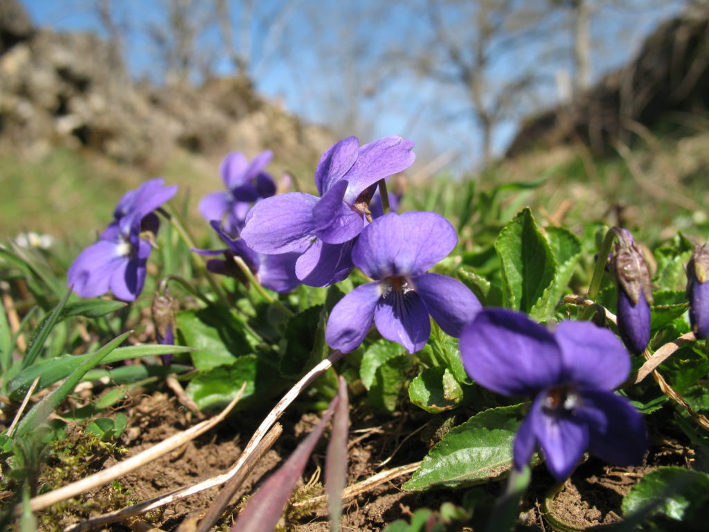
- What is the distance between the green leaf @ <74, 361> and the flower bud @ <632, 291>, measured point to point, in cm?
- Approx. 9.4 centimetres
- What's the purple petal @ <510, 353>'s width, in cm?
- Approx. 1.0 centimetres
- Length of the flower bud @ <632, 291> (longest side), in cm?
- Approx. 1.7 centimetres
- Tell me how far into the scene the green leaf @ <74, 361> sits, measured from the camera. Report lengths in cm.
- Approx. 12.7 centimetres
